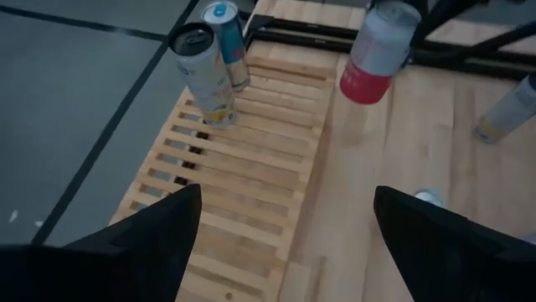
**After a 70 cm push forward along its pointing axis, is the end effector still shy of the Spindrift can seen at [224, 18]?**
Nope

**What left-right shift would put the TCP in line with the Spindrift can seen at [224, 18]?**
Left 7.3 cm

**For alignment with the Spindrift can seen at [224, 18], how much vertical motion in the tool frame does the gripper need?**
Up 10.3 cm

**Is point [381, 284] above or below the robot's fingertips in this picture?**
Below

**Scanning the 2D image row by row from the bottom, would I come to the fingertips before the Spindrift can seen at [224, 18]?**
Yep

